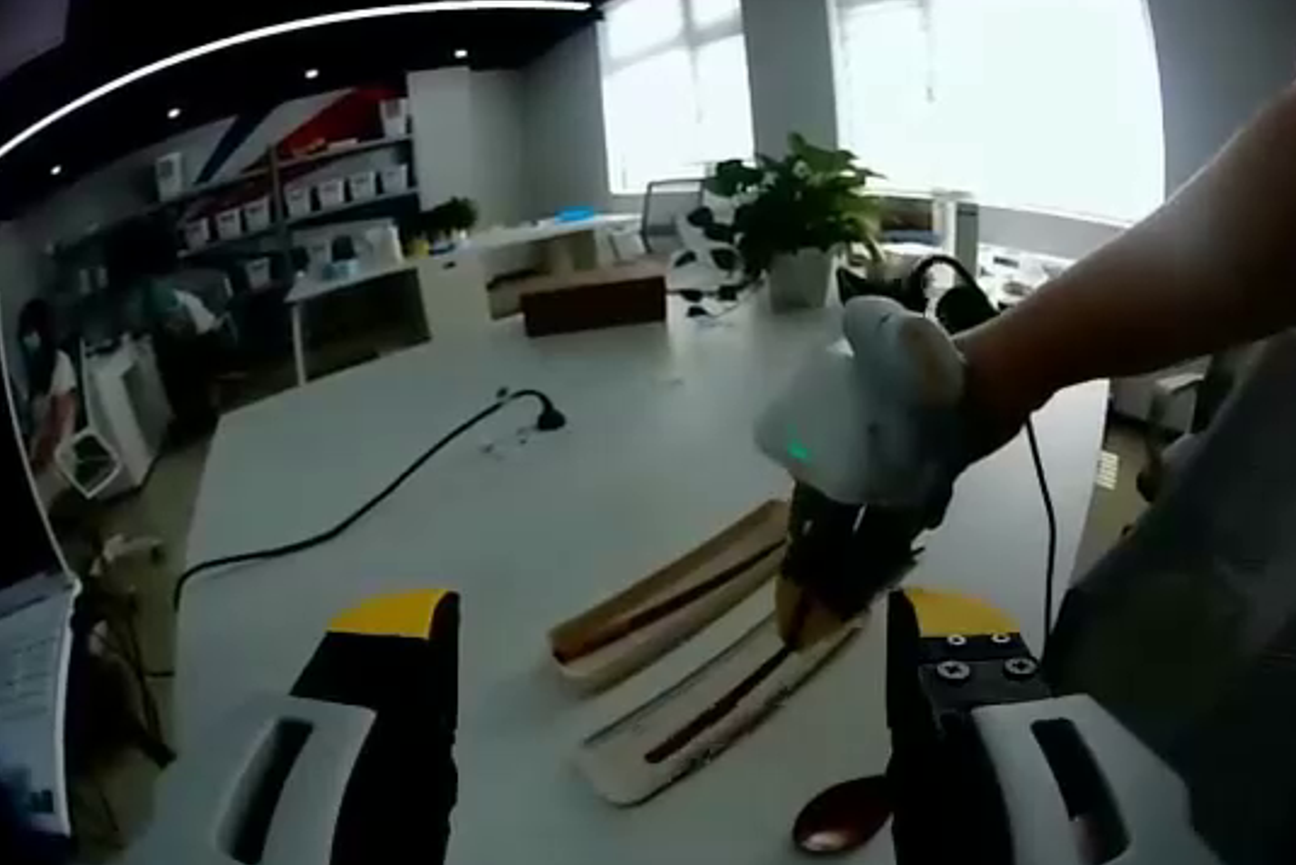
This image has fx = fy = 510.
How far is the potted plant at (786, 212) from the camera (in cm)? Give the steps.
Real size ~ 30.4 cm
Endpoints: (734, 160), (835, 261)
Size in pixels = sqrt((835 - 734)**2 + (261 - 160)**2) = 143 px
Distance = focal length * real size / size in pixels = 510 * 30.4 / 143 = 108.4 cm
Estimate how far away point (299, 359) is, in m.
2.56
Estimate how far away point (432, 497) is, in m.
0.51
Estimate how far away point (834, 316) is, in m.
1.01
